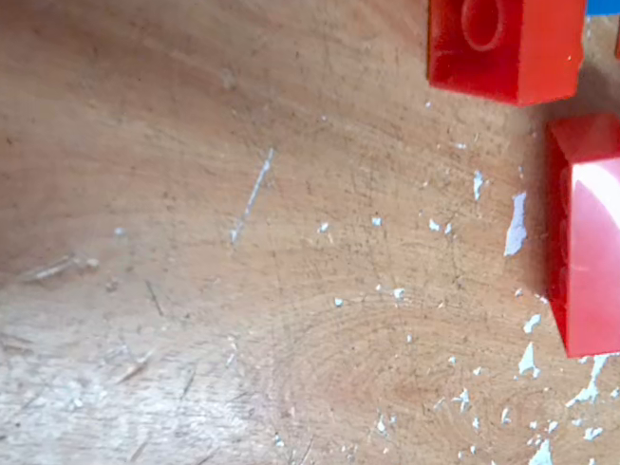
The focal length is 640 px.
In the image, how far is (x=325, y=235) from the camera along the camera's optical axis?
16.1 centimetres

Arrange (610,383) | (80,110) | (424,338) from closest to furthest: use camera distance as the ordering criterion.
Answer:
1. (80,110)
2. (424,338)
3. (610,383)

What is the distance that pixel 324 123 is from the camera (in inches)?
6.01

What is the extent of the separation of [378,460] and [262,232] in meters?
0.085

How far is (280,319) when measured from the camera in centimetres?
16.0

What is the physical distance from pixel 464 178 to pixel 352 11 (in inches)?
2.17

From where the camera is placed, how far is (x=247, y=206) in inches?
5.83

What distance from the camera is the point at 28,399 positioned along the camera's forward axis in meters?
0.135

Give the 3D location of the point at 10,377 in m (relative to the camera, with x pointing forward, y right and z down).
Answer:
(0.132, -0.058, 0.028)

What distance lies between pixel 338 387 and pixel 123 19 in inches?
3.95

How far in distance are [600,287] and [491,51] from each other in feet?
0.275

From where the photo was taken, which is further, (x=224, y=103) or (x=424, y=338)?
(x=424, y=338)

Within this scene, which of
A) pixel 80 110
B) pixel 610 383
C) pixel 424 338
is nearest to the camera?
pixel 80 110

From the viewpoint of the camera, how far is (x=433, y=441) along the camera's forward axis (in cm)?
20.6

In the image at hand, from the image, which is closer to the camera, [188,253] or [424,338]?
[188,253]

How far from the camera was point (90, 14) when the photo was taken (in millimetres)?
123

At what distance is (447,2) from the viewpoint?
0.515 feet

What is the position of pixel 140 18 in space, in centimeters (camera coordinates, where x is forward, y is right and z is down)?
(12.8, -3.0, -3.5)

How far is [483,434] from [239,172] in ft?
0.440

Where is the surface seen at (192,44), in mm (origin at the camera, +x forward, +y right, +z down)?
(134, -22, -33)

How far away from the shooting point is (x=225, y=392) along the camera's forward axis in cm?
15.8

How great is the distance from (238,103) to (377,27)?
38mm
